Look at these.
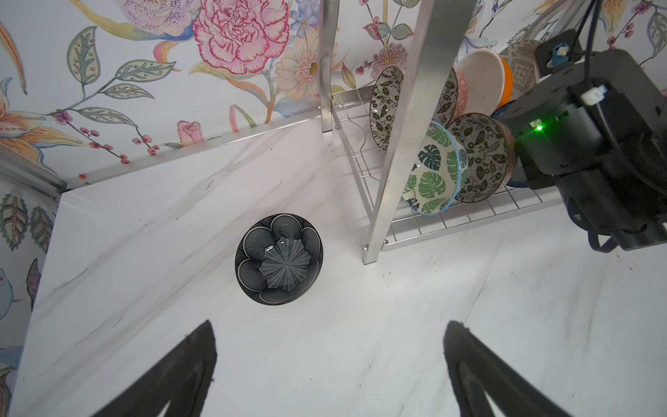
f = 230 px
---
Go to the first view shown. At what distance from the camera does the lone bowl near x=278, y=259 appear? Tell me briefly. The camera is 34 cm from the lone bowl near x=278, y=259.
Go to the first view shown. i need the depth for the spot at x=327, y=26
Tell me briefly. Roughly 27 cm from the viewpoint.
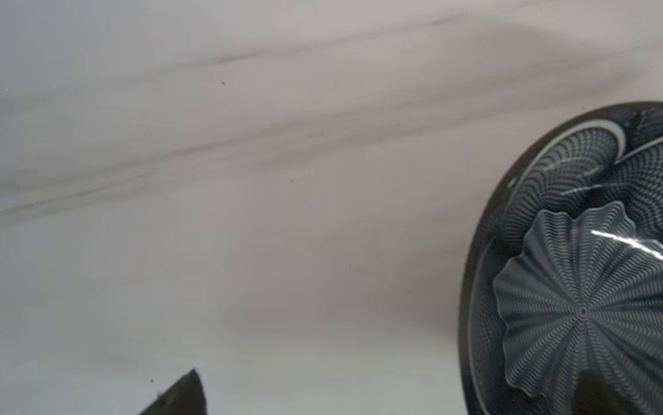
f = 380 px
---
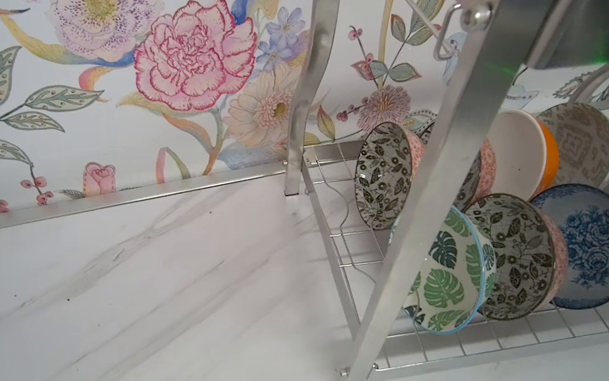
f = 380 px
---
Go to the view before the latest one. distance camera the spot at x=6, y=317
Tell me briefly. I'd say 15 cm.
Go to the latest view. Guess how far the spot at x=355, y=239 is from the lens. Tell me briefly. It's roughly 50 cm from the lens.
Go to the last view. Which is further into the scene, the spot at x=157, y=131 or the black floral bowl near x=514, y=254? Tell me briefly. The spot at x=157, y=131 lies farther out.
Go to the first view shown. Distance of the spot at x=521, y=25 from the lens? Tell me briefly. 56 cm from the camera.
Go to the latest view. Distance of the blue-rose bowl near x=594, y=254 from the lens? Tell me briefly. Close to 43 cm.
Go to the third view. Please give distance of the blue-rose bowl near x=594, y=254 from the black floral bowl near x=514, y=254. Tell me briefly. Around 11 cm, point to point.
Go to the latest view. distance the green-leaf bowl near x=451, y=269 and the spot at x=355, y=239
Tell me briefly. I get 14 cm.
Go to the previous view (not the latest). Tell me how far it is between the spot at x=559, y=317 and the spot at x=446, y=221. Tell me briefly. It comes to 5 cm.
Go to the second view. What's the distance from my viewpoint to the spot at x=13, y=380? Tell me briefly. Around 15 cm.
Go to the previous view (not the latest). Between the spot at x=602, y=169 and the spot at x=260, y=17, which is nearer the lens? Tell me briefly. The spot at x=602, y=169 is closer to the camera.
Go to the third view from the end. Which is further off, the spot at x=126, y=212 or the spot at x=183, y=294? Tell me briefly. Looks like the spot at x=126, y=212.
